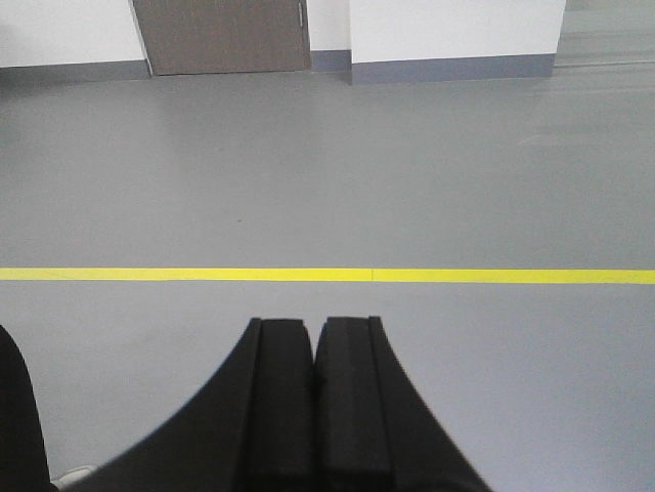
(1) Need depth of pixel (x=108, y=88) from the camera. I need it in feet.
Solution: That's 9.4 feet.
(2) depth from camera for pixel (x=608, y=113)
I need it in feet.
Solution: The depth is 6.8 feet.
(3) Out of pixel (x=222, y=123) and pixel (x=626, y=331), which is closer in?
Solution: Looks like pixel (x=626, y=331).
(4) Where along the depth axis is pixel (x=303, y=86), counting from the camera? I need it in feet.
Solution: 8.6 feet from the camera.
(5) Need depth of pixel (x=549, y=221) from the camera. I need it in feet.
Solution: 5.0 feet from the camera.
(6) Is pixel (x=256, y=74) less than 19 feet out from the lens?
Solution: Yes.
